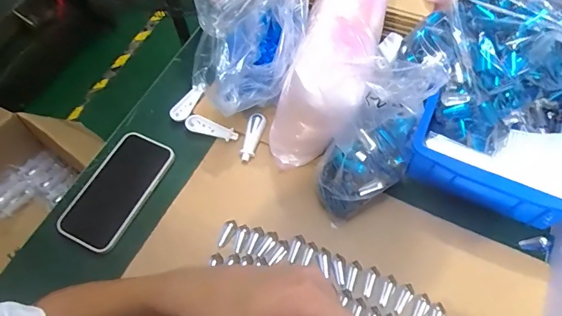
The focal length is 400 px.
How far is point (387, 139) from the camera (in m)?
0.418
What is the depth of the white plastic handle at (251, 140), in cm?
57.7
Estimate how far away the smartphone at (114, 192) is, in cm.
53.7
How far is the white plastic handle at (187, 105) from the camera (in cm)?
60.1
